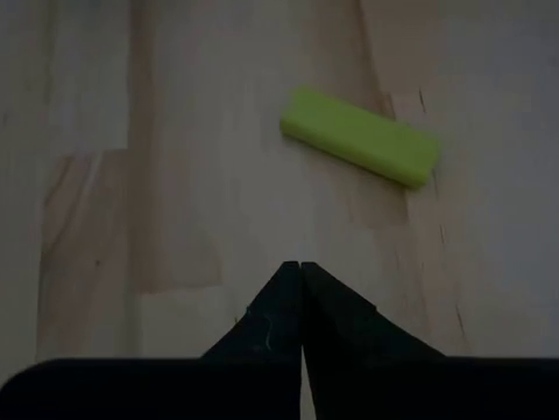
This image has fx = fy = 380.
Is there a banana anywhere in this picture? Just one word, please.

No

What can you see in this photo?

I can see a yellow-green block on a wooden surface, and the black gripper at the bottom edge.

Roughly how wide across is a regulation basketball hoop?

A regulation basketball hoop is about 18 inches (46 cm) across on the inside.

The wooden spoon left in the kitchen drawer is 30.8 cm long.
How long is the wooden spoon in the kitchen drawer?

The wooden spoon is 30.8 cm long.

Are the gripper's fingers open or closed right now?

The gripper looks closed, with its fingertips together.

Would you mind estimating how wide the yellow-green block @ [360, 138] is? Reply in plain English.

Best guess: 26 mm.

